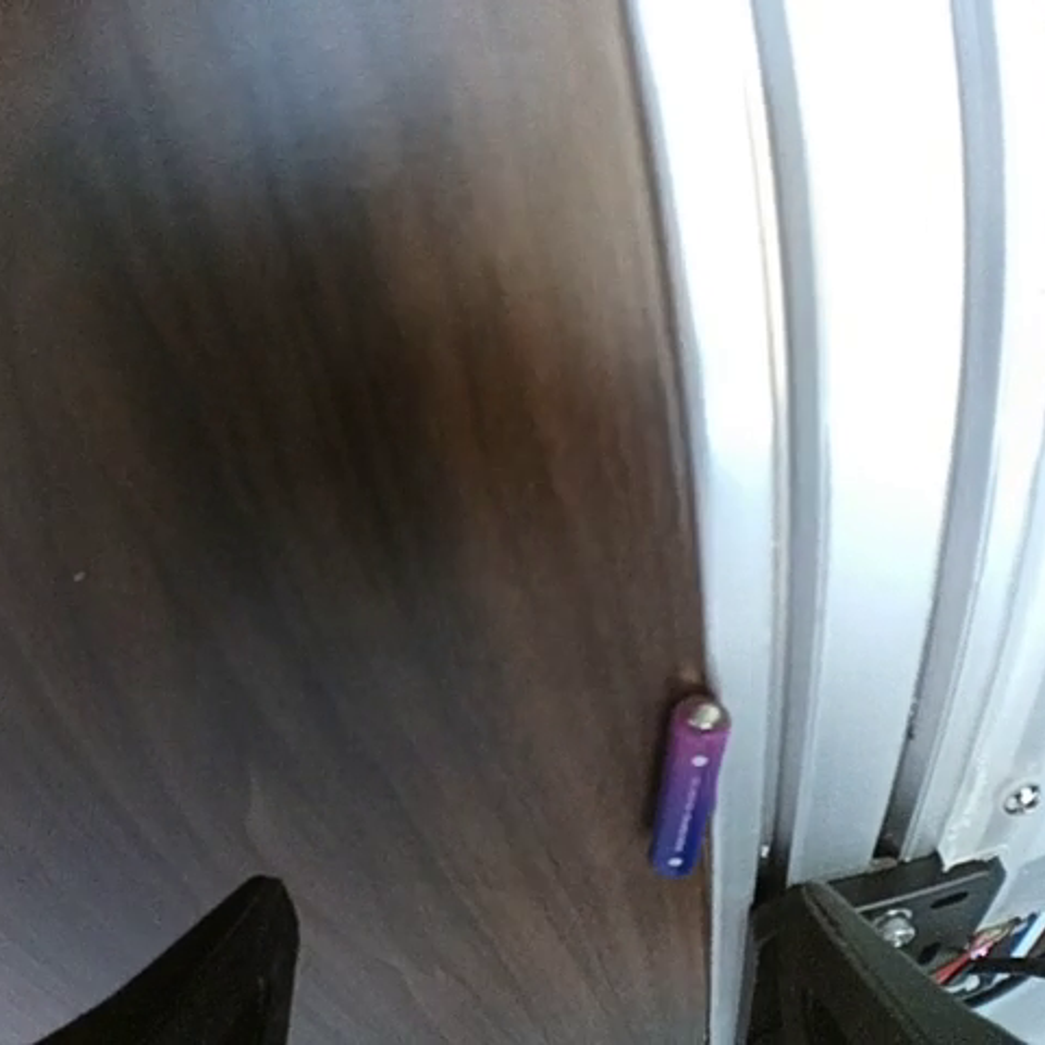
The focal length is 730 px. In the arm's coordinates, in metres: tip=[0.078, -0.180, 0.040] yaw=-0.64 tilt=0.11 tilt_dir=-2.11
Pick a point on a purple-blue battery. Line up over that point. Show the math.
Purple-blue battery: pixel (699, 728)
Going straight down, the gripper lands at: (533, 727)
Error right in the image ≈ 0.028 m
Error up in the image ≈ 0.005 m
Image right, in the arm's axes = (cos(yaw), sin(yaw)) = (cos(-0.64), sin(-0.64)) = (0.802, -0.597)
Image up, in the arm's axes = (-sin(yaw), cos(yaw)) = (0.597, 0.802)
Move = error right × image right + error up × image up = 0.028 × (0.802, -0.597) + 0.005 × (0.597, 0.802) = (0.025, -0.013) m
Goal = tip + move = (0.078, -0.180) + (0.025, -0.013) = (0.103, -0.193) m
Length of the move = √(0.025² + (-0.013)²) = 0.028 m
Lined up already (within 0.02 m)? 0.028 ≥ 0.02, so no
